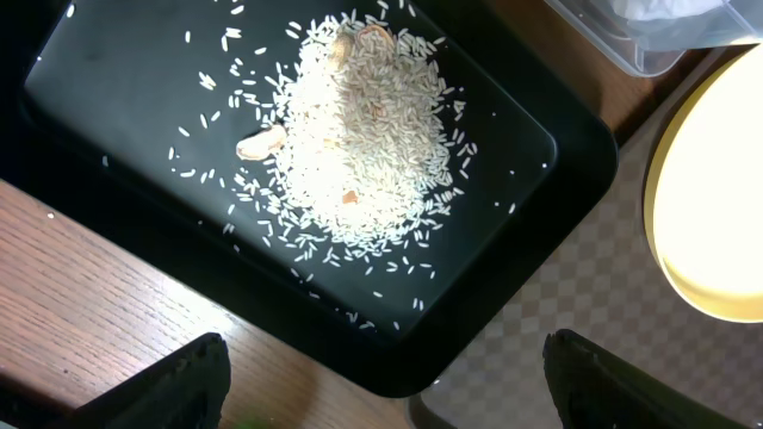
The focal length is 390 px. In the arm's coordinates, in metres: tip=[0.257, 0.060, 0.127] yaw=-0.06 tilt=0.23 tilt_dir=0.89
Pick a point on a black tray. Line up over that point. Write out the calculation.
Black tray: pixel (112, 94)
Where the gripper would land: (352, 212)
Offset right in the image ~ -0.120 m
Offset up in the image ~ 0.063 m
Image right, in the arm's axes = (cos(yaw), sin(yaw)) = (cos(-0.06), sin(-0.06)) = (0.998, -0.060)
Image up, in the arm's axes = (-sin(yaw), cos(yaw)) = (0.060, 0.998)
Move = offset right * image right + offset up * image up = -0.120 * (0.998, -0.060) + 0.063 * (0.060, 0.998) = (-0.116, 0.070) m
Target = tip + move = (0.257, 0.060) + (-0.116, 0.070) = (0.141, 0.130) m
Distance to move = sqrt((-0.116)**2 + 0.070**2) = 0.135 m
Lined up already (within 0.02 m)? 0.135 >= 0.02, so no
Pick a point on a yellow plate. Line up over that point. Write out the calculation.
Yellow plate: pixel (703, 194)
Where the gripper would land: (352, 212)
Offset right in the image ~ 0.225 m
Offset up in the image ~ 0.008 m
Image right, in the arm's axes = (cos(yaw), sin(yaw)) = (cos(-0.06), sin(-0.06)) = (0.998, -0.060)
Image up, in the arm's axes = (-sin(yaw), cos(yaw)) = (0.060, 0.998)
Move = offset right * image right + offset up * image up = 0.225 * (0.998, -0.060) + 0.008 * (0.060, 0.998) = (0.225, -0.006) m
Target = tip + move = (0.257, 0.060) + (0.225, -0.006) = (0.482, 0.054) m
Distance to move = sqrt(0.225**2 + (-0.006)**2) = 0.225 m
Lined up already (within 0.02 m)? 0.225 >= 0.02, so no
